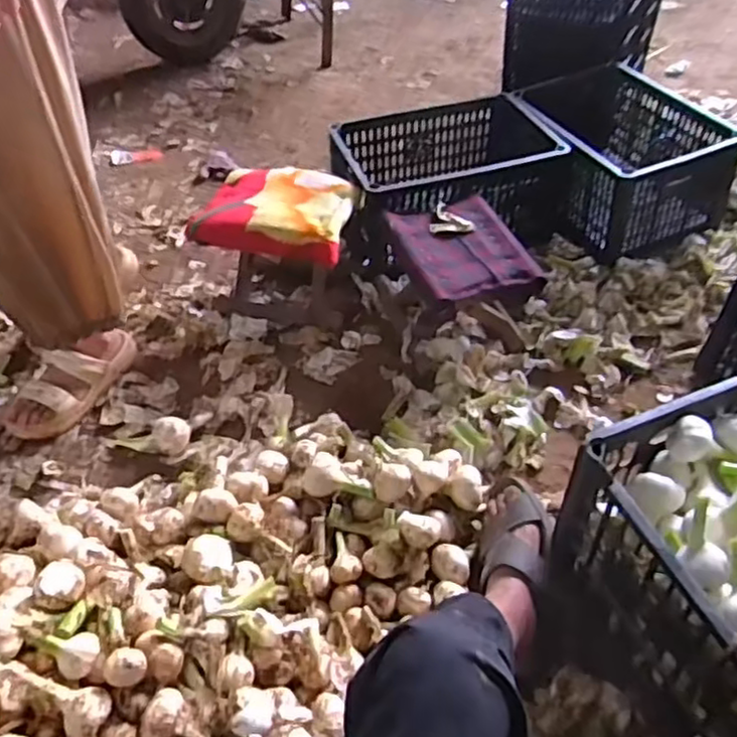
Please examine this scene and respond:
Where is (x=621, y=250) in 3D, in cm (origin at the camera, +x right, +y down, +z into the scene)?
(54.1, -25.3, 144.4)

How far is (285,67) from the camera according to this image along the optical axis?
232.2cm

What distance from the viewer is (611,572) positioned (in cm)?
85.4

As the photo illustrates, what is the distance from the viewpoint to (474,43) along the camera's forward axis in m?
2.381

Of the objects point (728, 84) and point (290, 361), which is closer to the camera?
point (290, 361)

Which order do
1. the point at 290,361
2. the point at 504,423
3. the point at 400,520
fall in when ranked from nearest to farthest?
1. the point at 400,520
2. the point at 504,423
3. the point at 290,361

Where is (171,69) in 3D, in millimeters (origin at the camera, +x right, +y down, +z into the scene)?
(-686, -1040, 2357)

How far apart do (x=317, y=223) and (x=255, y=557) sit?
59.4 centimetres

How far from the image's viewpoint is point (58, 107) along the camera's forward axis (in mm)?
844

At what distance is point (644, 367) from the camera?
4.105 ft

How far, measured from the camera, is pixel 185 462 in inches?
44.84

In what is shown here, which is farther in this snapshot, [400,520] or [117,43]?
[117,43]

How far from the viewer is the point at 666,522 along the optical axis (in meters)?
0.792

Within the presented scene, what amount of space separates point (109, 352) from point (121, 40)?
5.945 ft

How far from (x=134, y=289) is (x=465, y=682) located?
123.9 centimetres

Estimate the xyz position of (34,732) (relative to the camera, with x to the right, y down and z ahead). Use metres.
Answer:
(-0.359, 0.392, 0.728)

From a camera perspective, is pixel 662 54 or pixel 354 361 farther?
pixel 662 54

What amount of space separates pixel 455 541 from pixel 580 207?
2.708 ft

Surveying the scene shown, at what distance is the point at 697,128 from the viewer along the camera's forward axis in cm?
145.2

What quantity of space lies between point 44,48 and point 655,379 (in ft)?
3.623

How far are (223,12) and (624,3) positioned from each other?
1.323m

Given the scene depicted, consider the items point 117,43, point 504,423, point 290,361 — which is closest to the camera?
point 504,423

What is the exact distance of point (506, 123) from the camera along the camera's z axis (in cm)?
155.3
